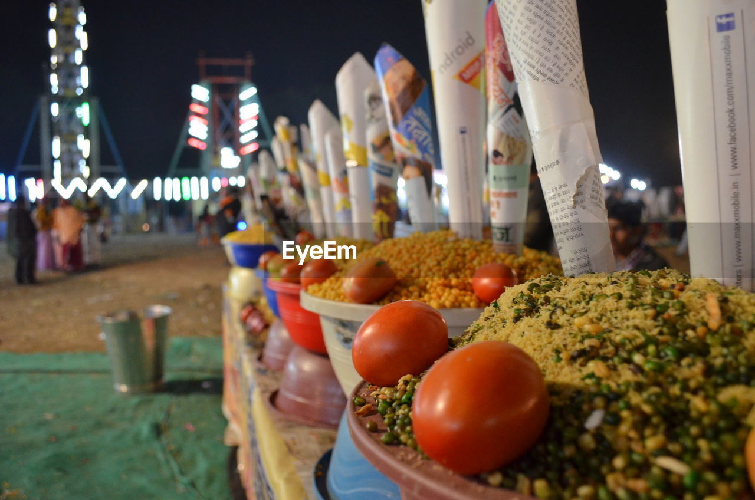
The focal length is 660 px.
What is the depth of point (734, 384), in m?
0.549
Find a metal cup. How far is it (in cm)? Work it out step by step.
Location: (136, 347)
Edges: (136, 313), (136, 392)
Size in the image = 392 − 313 = 79 px
Actual size ≈ 25.9 cm
Distance from the camera = focal length × actual size ÷ size in the image = 660 × 25.9 ÷ 79 = 216.4 cm
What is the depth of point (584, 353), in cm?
59.9
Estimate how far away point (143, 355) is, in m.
2.185
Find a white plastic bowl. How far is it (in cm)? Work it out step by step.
Location: (351, 322)
Edges: (322, 334), (478, 317)
Size in the image = √((478 − 322)² + (334 − 317)²) = 157 px
Actual size ≈ 22.4 cm
Distance from the camera = focal length × actual size ÷ size in the image = 660 × 22.4 ÷ 157 = 94.2 cm
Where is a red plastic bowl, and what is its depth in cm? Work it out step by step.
Location: (298, 317)
Edges: (273, 279), (320, 354)
Size in the image = √((320 − 273)² + (354 − 279)²) = 89 px
Actual size ≈ 15.8 cm
Distance from the camera = focal length × actual size ÷ size in the image = 660 × 15.8 ÷ 89 = 117.2 cm
